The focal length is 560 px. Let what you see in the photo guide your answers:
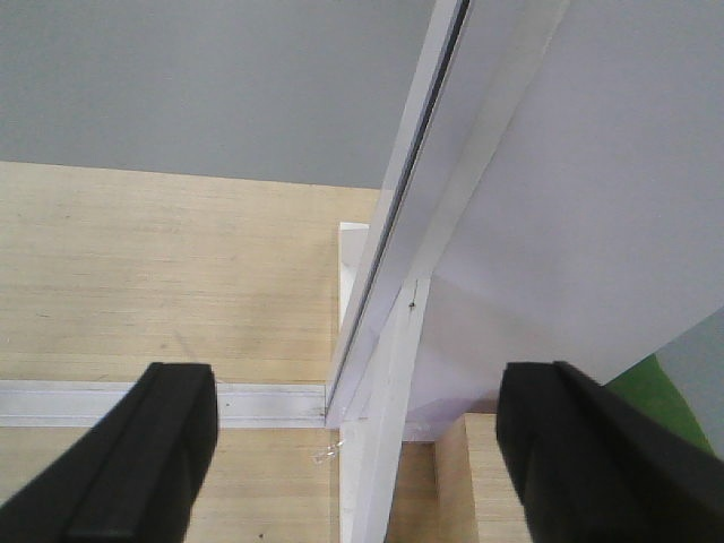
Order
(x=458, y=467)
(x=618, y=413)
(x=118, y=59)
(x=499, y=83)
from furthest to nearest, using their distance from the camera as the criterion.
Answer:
(x=118, y=59) > (x=458, y=467) > (x=499, y=83) > (x=618, y=413)

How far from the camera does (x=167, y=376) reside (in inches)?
4.31

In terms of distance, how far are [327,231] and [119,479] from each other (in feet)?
4.113

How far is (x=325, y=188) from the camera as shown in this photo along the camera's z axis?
140.4 cm

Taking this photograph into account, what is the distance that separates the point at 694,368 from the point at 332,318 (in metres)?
0.846

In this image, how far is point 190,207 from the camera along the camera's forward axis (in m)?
1.306

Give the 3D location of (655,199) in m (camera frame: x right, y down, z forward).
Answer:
(0.268, -0.049, 0.517)

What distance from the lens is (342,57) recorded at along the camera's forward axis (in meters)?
1.165

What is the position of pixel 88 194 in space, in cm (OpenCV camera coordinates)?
(-61.7, -13.5, 128.1)

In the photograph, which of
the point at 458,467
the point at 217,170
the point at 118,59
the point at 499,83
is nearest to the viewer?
the point at 499,83

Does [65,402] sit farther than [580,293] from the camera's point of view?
Yes

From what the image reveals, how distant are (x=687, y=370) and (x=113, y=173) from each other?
1.404 metres

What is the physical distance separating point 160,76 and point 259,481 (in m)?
0.793

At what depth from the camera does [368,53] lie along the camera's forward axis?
126.6 centimetres

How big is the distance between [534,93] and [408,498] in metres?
0.844

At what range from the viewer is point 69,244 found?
1200 millimetres

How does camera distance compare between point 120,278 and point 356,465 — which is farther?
point 120,278

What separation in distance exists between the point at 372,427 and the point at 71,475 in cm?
66.5

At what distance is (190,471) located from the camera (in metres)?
0.104

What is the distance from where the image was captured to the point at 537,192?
499mm

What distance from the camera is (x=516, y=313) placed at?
0.697 metres

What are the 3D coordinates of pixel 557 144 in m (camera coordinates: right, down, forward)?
(0.155, -0.087, 0.448)

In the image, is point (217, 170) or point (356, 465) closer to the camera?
point (356, 465)
